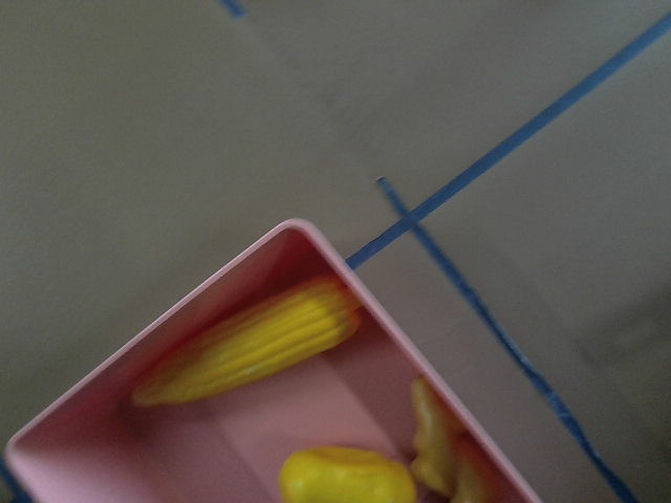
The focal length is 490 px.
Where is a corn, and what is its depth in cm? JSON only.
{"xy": [299, 324], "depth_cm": 32.4}
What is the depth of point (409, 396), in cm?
36.2
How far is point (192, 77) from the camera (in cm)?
38.5
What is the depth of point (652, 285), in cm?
34.8
